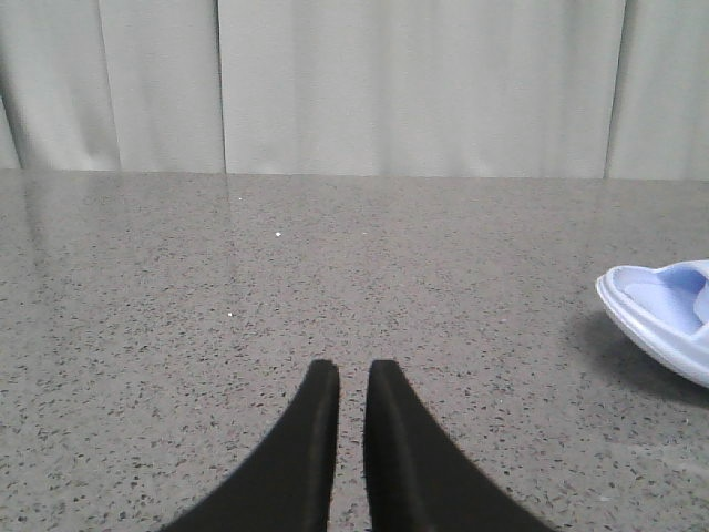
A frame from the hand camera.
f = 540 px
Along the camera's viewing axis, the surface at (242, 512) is 6.3 centimetres out.
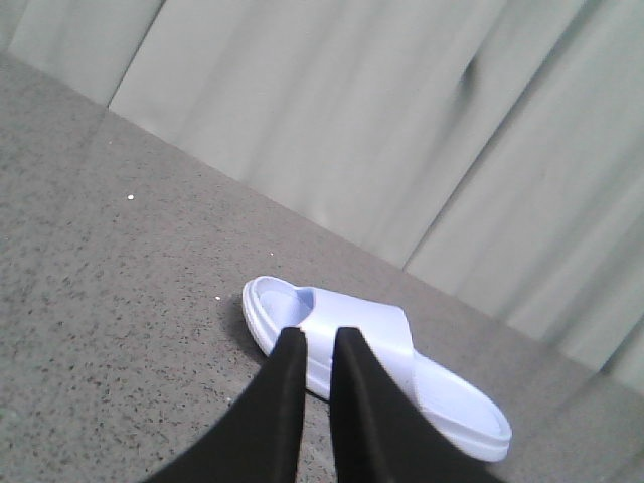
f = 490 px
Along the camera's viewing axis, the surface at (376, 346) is 34.7 centimetres out.
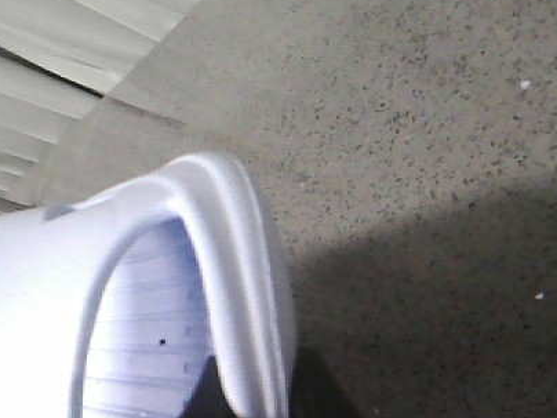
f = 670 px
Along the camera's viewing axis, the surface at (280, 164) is 43.6 centimetres out.
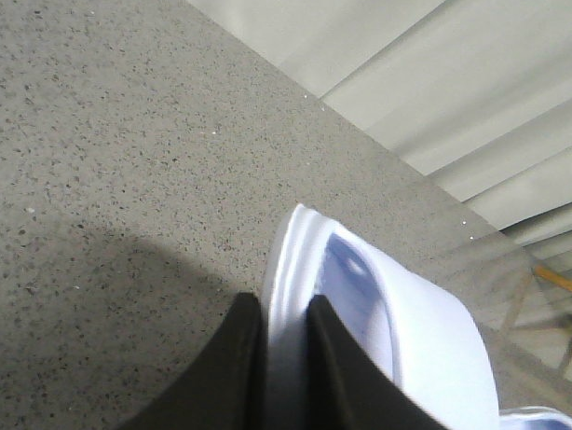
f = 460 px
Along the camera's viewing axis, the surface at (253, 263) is 33.6 centimetres out.
